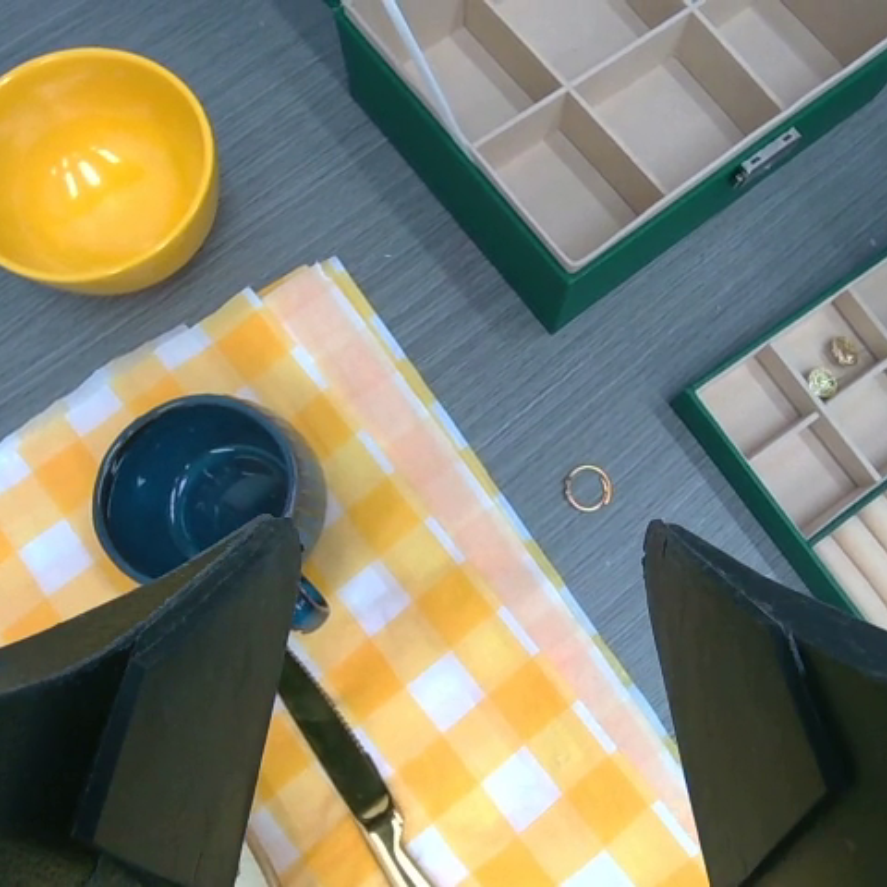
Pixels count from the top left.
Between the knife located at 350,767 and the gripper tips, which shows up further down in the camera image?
The knife located at 350,767 is further down in the camera image.
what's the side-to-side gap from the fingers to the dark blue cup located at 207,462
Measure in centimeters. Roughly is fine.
Maybe 12 cm left.
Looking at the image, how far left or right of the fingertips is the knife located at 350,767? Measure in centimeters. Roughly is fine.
I'd say 5 cm left.
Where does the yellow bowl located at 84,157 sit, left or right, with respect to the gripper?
Left, no doubt.
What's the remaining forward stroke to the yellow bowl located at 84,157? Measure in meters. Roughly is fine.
0.24 m more.
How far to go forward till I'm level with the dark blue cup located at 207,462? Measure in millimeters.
126 mm forward.
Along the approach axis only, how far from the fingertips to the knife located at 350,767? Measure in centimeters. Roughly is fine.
The knife located at 350,767: 1 cm.
